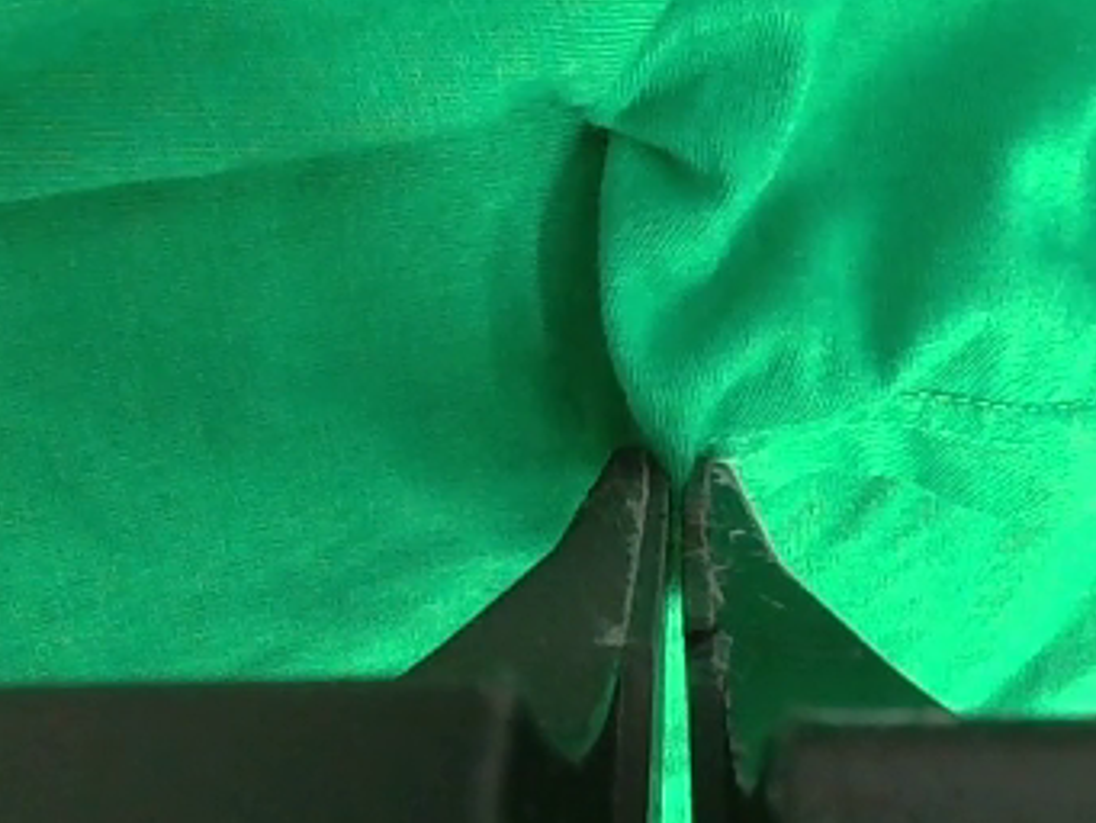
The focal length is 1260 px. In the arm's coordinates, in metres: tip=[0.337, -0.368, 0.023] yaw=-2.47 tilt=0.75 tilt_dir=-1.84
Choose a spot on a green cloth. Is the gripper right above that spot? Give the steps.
Green cloth: pixel (323, 46)
Spot straight below the gripper: (642, 467)
Offset right in the image ≈ -0.036 m
Offset up in the image ≈ 0.057 m
Image right, in the arm's axes = (cos(yaw), sin(yaw)) = (cos(-2.47), sin(-2.47)) = (-0.783, -0.622)
Image up, in the arm's axes = (-sin(yaw), cos(yaw)) = (0.622, -0.783)
Move = offset right · image right + offset up · image up = -0.036 · (-0.783, -0.622) + 0.057 · (0.622, -0.783) = (0.064, -0.022) m
Goal = tip + move = (0.337, -0.368) + (0.064, -0.022) = (0.401, -0.390) m
Length of the move = √(0.064² + (-0.022)²) = 0.068 m
Lined up (within 0.02 m)? 0.068 ≥ 0.02, so no
